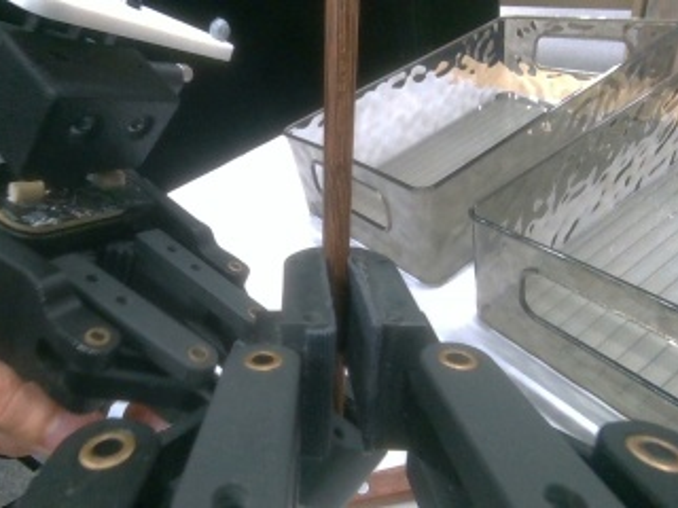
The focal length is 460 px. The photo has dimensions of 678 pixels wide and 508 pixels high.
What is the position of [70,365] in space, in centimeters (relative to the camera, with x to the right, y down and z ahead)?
(-5.9, 2.4, 9.5)

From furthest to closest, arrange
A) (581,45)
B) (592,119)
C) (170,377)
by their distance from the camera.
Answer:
(581,45) → (592,119) → (170,377)

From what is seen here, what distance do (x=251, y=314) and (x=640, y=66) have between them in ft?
1.10

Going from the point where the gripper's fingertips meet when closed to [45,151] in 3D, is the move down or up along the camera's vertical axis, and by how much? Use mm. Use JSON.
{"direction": "up", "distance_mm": 34}

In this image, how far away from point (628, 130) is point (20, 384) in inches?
12.91

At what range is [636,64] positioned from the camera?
328 mm

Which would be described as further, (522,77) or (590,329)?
(522,77)

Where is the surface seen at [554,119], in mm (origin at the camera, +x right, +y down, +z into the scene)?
(131, -83, 296)

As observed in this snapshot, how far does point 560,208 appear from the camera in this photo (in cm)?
28.5

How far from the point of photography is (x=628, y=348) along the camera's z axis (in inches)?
9.66

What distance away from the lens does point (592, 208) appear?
0.31 m

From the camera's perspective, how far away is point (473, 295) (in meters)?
0.29

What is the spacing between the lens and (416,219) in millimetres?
275

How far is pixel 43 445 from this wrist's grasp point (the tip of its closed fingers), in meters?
0.09

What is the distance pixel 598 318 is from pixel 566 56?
11.02 inches

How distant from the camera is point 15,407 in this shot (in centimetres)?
11.0

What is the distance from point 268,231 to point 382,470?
0.749 feet

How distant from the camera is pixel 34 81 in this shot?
10.5 cm

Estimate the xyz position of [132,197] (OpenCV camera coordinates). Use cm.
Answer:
(-6.7, -1.8, 14.3)

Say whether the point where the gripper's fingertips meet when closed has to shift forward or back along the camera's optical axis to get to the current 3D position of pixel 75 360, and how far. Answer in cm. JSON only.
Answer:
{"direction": "back", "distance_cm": 1.8}

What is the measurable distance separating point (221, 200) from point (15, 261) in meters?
0.35

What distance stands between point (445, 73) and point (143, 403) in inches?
16.37

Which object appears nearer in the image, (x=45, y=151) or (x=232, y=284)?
(x=45, y=151)

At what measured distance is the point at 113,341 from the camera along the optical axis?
0.325 ft

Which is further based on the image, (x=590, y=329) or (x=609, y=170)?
(x=609, y=170)

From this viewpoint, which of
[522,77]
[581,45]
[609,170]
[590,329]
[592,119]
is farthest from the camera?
[522,77]

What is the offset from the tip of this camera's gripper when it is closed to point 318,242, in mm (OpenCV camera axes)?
(-14, -16, 253)
